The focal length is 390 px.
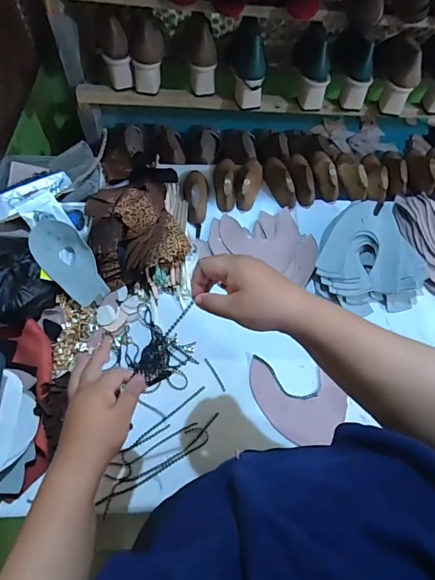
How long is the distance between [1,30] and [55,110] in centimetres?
36.3

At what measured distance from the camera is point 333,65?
81.1 centimetres

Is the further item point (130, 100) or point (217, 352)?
point (130, 100)

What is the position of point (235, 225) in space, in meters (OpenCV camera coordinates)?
(0.038, -0.133, 0.818)

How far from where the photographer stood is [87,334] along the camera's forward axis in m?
0.694

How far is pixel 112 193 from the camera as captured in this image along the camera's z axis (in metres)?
0.760

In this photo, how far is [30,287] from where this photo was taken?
2.138 ft

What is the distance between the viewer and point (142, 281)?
734 mm

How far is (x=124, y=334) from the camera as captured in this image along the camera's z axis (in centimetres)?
70.4

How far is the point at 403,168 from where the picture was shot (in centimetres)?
85.4

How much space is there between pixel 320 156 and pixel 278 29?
416 millimetres

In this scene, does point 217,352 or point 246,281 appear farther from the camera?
point 217,352

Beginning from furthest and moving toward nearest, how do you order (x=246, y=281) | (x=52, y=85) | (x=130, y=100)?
(x=52, y=85) → (x=130, y=100) → (x=246, y=281)

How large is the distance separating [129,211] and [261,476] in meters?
0.540

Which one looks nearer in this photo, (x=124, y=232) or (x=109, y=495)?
(x=109, y=495)

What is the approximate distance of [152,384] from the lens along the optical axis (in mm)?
662

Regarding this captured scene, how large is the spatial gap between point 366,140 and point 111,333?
0.939 m

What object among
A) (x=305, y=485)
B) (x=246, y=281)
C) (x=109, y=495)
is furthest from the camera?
(x=109, y=495)

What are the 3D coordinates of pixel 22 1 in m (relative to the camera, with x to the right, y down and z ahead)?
(-0.466, -0.691, 0.941)

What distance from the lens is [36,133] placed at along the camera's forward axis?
1109mm

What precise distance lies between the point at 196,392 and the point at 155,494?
0.164m

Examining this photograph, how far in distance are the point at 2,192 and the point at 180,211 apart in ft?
1.117

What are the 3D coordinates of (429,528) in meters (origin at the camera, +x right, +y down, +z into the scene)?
(0.115, 0.129, 0.213)
